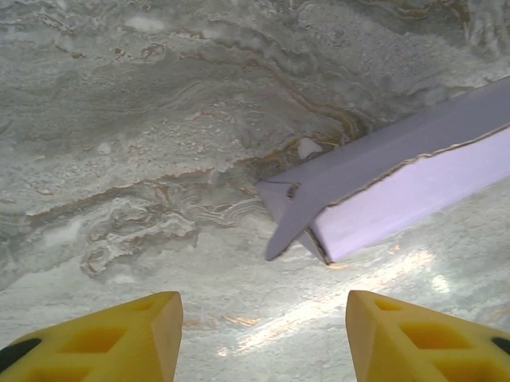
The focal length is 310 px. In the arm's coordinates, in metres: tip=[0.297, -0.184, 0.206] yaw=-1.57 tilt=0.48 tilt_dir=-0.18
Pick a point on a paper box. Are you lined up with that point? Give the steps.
Paper box: pixel (355, 195)
Spot straight below the gripper: (243, 236)
Offset right in the image ~ 0.043 m
Offset up in the image ~ 0.034 m
Image right, in the arm's axes = (cos(yaw), sin(yaw)) = (cos(-1.57), sin(-1.57)) = (0.001, -1.000)
Image up, in the arm's axes = (-sin(yaw), cos(yaw)) = (1.000, 0.001)
Move = offset right * image right + offset up * image up = 0.043 * (0.001, -1.000) + 0.034 * (1.000, 0.001) = (0.034, -0.043) m
New position = tip + move = (0.297, -0.184) + (0.034, -0.043) = (0.331, -0.227) m
Length of the move = sqrt(0.034**2 + (-0.043)**2) = 0.055 m
Lined up (within 0.02 m)? 0.055 >= 0.02, so no
